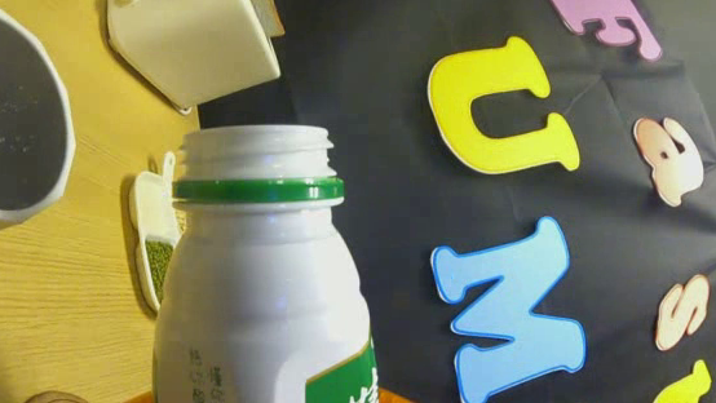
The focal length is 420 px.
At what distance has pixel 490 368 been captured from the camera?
656 millimetres

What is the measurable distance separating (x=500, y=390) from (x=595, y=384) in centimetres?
22.0

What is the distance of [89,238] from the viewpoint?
10.60 inches

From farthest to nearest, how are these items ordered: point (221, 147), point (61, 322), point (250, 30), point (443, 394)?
point (443, 394) → point (250, 30) → point (61, 322) → point (221, 147)

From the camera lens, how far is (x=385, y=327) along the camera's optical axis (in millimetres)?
662

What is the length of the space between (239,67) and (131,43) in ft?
0.45

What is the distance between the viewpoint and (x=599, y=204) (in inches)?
28.01

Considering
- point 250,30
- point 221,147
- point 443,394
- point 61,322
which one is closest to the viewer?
point 221,147

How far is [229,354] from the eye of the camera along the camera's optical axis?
7.6cm

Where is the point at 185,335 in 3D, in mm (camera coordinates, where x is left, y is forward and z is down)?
(35, 79, 32)

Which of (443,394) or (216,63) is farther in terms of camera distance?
(443,394)

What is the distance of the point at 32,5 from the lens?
9.42 inches

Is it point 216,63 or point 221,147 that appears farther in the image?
point 216,63

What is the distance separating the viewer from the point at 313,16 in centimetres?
73.4

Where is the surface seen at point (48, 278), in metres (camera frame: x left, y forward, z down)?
(0.190, 0.208, 0.054)

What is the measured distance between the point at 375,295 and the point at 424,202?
0.624ft

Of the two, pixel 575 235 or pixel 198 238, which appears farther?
pixel 575 235

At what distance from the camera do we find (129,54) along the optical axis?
364 mm

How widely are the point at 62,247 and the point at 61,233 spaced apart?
0.01 m

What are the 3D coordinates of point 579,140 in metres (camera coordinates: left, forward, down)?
(-0.429, 0.727, -0.136)

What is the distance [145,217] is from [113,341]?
5.60 inches

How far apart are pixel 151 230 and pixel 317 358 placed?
327 millimetres

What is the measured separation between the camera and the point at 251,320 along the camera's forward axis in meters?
0.08
